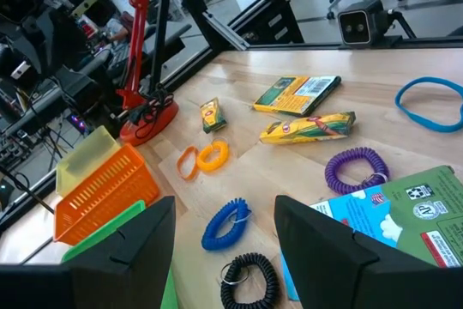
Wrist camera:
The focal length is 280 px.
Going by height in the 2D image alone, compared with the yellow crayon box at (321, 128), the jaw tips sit lower.
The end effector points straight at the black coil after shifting 1.2 in to the right and 4.0 in down.
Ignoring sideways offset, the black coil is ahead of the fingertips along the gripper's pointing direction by 3.5 in.
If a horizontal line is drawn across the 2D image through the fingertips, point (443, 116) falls above it.
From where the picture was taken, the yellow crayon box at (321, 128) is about 10.9 in away.
